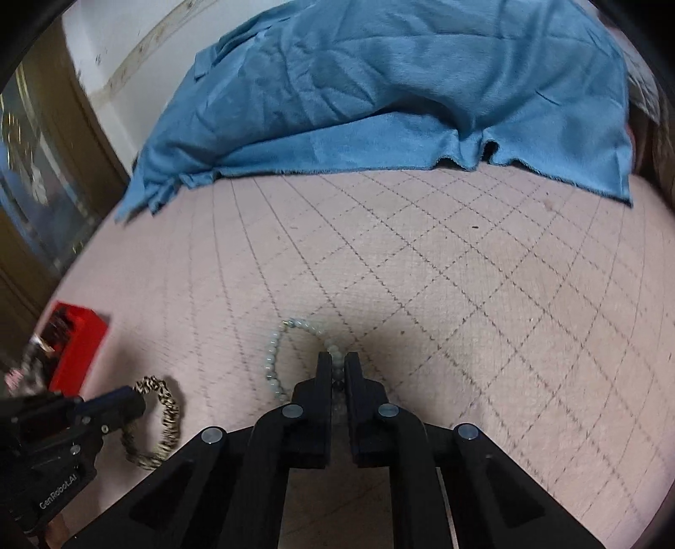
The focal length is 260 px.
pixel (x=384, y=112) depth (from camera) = 0.275 m
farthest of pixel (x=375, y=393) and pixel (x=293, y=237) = pixel (x=293, y=237)
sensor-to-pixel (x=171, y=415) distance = 0.131 m
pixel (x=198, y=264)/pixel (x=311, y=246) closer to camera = pixel (x=311, y=246)
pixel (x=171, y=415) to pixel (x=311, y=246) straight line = 0.163 m
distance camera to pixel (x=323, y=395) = 0.086 m
